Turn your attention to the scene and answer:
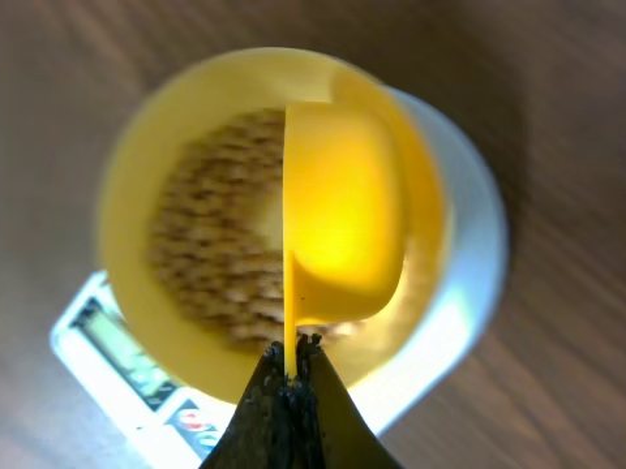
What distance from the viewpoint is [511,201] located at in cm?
20.6

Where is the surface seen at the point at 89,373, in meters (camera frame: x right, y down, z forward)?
(-0.120, 0.075, 0.218)

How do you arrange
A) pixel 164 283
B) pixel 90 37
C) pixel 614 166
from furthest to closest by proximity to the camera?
1. pixel 90 37
2. pixel 614 166
3. pixel 164 283

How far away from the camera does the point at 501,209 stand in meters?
0.207

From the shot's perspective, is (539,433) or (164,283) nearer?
(164,283)

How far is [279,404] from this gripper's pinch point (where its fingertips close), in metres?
0.023

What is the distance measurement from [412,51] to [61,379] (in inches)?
10.52

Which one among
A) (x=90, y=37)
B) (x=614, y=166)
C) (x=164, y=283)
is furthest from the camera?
(x=90, y=37)

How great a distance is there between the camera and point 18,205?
244 millimetres

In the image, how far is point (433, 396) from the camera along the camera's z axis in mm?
210

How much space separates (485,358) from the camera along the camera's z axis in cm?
20.7

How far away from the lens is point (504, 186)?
8.13 inches

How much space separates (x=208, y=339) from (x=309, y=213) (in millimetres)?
88

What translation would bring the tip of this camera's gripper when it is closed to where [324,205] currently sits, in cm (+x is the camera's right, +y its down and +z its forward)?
(1.0, -4.1, 0.6)

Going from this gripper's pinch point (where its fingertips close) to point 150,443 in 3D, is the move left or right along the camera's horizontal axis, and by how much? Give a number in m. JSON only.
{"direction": "left", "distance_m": 0.077}

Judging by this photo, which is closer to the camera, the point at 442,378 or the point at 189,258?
the point at 189,258

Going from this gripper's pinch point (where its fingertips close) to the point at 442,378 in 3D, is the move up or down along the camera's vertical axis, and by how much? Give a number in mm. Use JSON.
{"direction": "down", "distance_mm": 35}

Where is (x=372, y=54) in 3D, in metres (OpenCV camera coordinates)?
(0.030, -0.091, 0.215)

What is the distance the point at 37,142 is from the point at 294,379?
0.246 metres

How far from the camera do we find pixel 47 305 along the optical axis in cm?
24.1

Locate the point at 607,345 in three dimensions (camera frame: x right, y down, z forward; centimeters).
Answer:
(13.2, 5.0, 20.0)

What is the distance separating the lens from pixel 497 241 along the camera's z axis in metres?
0.177

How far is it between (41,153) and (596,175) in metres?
0.296

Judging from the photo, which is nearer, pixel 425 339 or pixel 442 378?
pixel 425 339

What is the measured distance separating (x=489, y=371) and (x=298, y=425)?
16.9 centimetres

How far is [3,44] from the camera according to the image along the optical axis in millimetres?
246
